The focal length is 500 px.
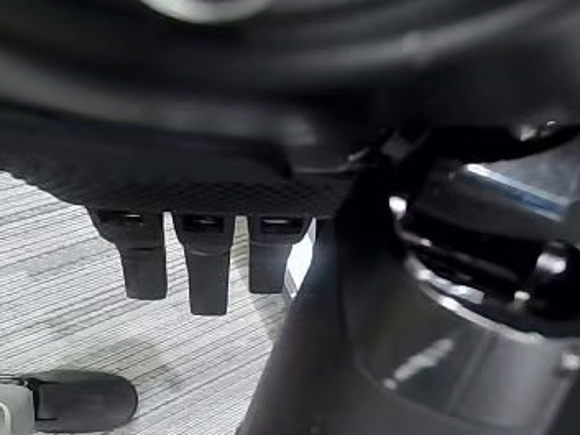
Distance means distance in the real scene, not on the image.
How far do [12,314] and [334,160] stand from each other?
61.2 cm

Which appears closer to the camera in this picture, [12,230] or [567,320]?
[567,320]

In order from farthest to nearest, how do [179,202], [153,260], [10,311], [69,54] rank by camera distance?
1. [10,311]
2. [153,260]
3. [179,202]
4. [69,54]

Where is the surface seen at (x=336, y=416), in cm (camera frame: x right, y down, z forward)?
(0.7, 2.8, 6.8)

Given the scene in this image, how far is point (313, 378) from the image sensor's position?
0.071 meters

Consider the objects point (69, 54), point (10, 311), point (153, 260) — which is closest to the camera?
point (69, 54)

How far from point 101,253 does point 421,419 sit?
2.040 ft

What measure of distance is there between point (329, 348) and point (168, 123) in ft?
0.120

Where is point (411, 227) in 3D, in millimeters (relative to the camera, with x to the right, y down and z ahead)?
(16, 2, 67)

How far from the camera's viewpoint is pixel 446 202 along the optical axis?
0.219 feet

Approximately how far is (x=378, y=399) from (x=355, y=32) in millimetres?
44

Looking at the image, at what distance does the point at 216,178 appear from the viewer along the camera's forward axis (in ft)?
0.239

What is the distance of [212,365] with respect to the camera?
637 mm

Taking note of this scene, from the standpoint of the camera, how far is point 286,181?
2.87 inches

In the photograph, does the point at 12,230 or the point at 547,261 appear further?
the point at 12,230

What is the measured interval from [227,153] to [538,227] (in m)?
0.041

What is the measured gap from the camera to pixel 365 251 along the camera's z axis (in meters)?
0.068

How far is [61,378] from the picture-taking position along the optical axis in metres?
0.492

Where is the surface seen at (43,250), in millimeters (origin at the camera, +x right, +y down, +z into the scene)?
(-303, 41, 603)

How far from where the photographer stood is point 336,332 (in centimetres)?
6.9

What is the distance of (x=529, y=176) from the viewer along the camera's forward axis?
0.065 meters

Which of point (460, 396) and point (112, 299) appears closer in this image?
point (460, 396)
